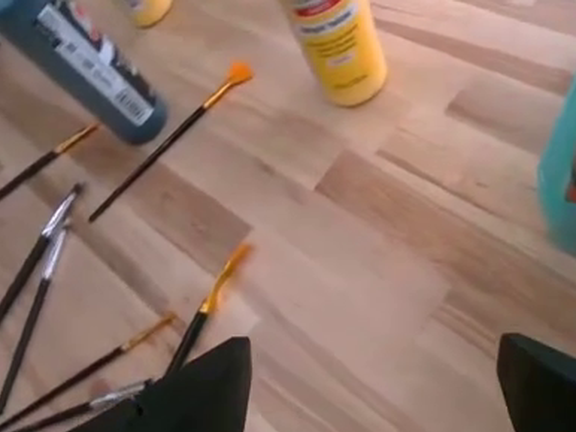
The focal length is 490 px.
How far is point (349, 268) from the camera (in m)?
0.302
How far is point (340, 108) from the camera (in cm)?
34.9
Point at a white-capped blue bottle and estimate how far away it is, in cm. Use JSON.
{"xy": [48, 27], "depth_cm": 29.8}
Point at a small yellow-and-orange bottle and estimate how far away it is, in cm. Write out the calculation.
Position in the image: (333, 23)
Endpoints: (307, 58), (374, 27)
Apparent size = √((374 - 307)² + (58 - 27)²) = 74 px
Actual size ≈ 4.6 cm
Distance from the camera = focal length · actual size / apparent size = 490 · 4.6 / 74 = 30.5 cm
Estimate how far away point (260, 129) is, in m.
0.366
